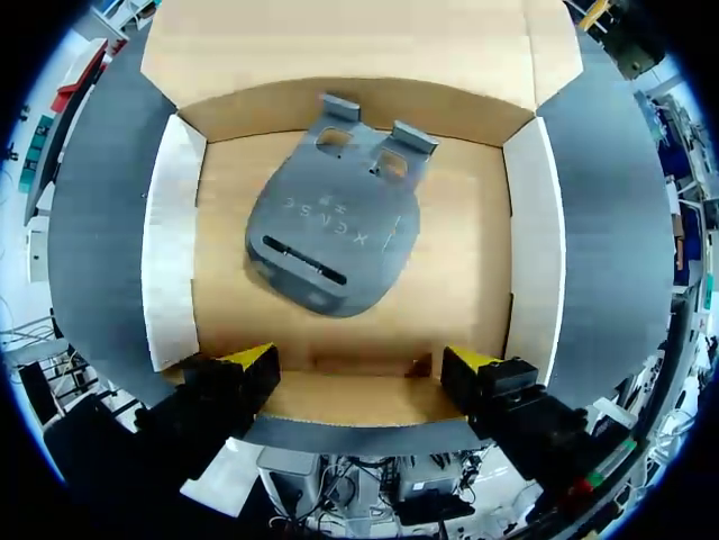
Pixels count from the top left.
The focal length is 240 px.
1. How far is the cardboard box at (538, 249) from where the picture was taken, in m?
Estimated at 0.092 m.
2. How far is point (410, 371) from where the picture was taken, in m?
Estimated at 0.116 m.
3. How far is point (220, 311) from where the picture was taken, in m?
Estimated at 0.118 m.
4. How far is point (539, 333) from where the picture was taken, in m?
Estimated at 0.085 m.
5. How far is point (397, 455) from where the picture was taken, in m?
Estimated at 0.118 m.
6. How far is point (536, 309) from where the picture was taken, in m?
Estimated at 0.090 m.
